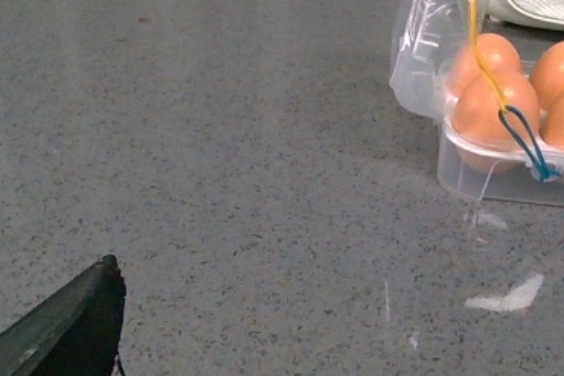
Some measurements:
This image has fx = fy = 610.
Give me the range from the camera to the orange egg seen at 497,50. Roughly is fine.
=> Approx. 329 mm.
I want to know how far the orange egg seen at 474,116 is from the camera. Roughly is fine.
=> Approx. 303 mm.
